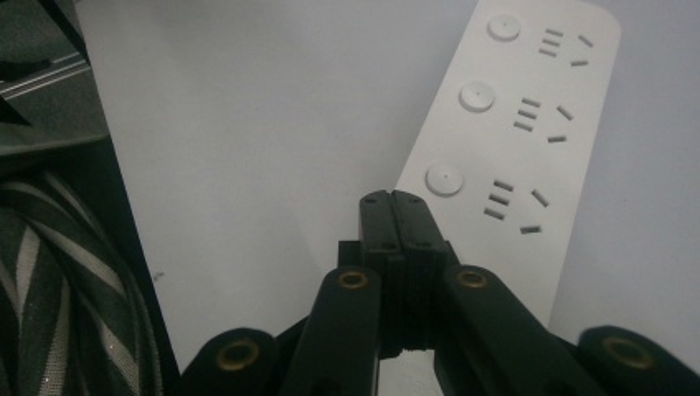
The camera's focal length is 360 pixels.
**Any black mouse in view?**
no

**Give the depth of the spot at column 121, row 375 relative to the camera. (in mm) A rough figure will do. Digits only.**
188

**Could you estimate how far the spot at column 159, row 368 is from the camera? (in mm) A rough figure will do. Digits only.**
203

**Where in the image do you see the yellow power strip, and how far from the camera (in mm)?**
no yellow power strip in this image

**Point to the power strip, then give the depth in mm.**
column 510, row 122, 153 mm

